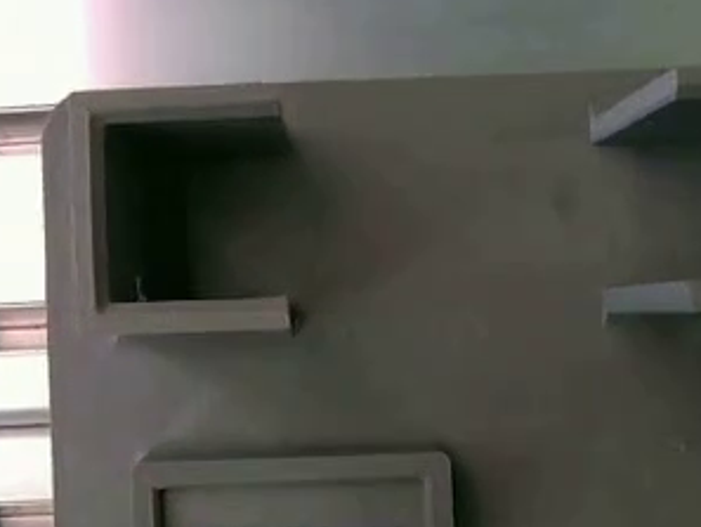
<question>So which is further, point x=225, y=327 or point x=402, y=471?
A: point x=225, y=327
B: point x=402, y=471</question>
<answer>B</answer>
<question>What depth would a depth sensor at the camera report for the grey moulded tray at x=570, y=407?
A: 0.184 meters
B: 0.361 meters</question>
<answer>A</answer>
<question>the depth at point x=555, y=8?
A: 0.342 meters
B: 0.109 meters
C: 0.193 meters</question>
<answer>C</answer>
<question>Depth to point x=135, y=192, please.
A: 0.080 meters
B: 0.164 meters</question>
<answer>B</answer>
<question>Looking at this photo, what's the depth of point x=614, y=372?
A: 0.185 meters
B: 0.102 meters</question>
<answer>A</answer>
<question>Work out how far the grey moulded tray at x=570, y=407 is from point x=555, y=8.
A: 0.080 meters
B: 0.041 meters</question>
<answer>A</answer>
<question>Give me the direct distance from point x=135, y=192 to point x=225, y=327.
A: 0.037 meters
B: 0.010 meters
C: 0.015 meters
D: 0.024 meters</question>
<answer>A</answer>
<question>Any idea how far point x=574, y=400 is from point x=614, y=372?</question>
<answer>0.009 meters</answer>
